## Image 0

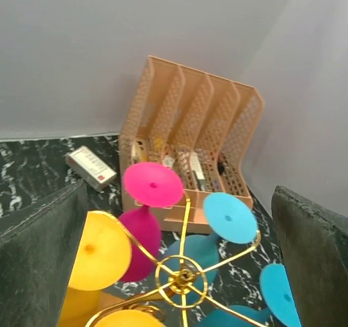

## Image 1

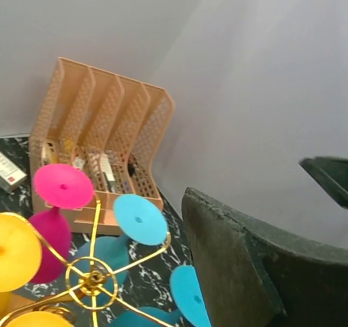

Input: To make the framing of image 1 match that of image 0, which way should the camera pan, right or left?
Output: Left
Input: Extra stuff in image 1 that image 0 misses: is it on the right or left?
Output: Right
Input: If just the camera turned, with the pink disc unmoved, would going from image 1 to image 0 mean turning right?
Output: No
